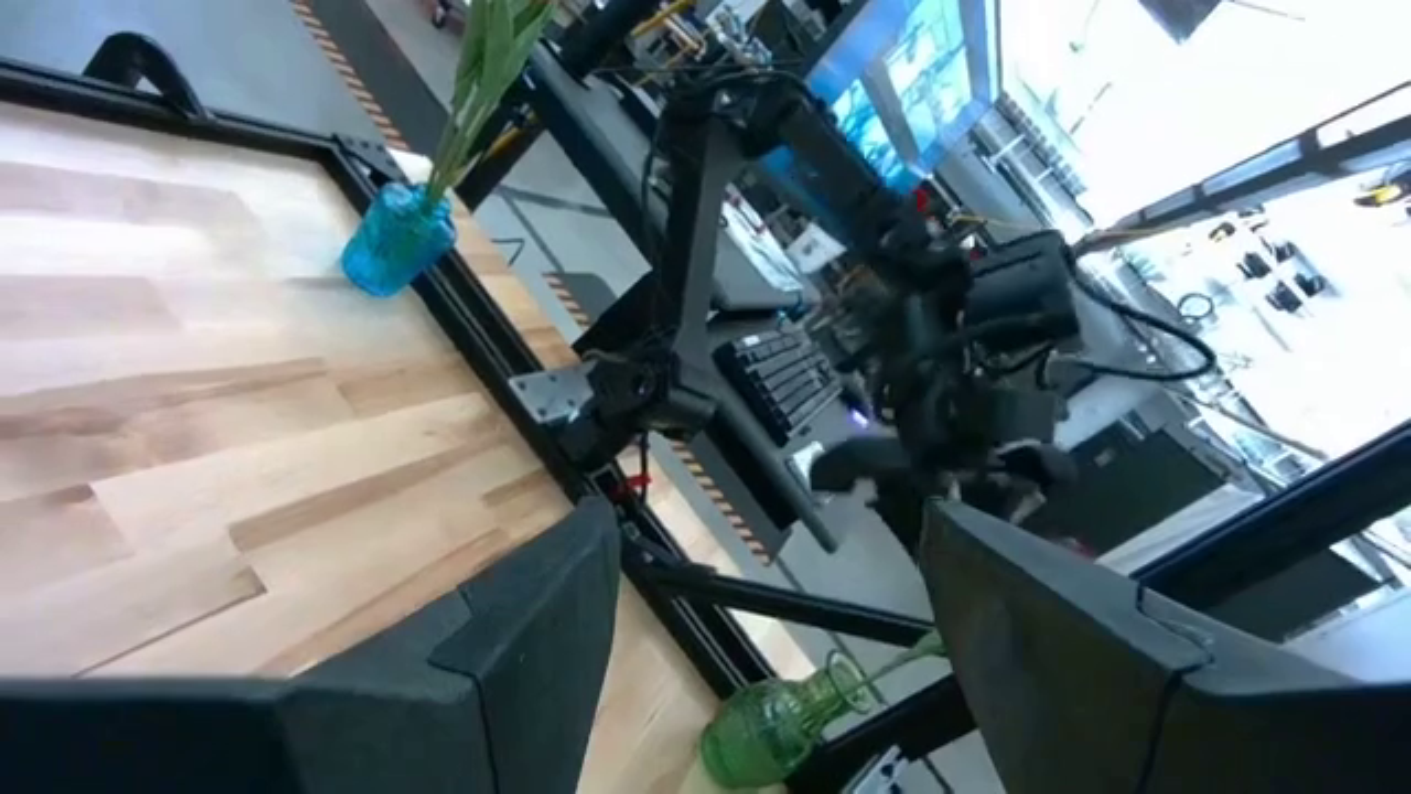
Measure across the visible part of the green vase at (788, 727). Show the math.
True size: about 6.6 cm
Edges: (752, 685), (809, 751)
Apparent size = sqrt((809 - 752)^2 + (751 - 685)^2) = 87 px
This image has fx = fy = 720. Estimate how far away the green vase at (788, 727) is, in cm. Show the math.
Distance from the camera = focal length * true size / apparent size = 720 * 6.6 / 87 = 54.6 cm
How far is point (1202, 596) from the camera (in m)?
0.497
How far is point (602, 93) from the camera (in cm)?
109.2
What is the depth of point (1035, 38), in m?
4.237
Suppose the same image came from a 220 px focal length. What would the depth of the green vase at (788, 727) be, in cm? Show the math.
Distance from the camera = focal length * true size / apparent size = 220 * 6.6 / 87 = 16.7 cm
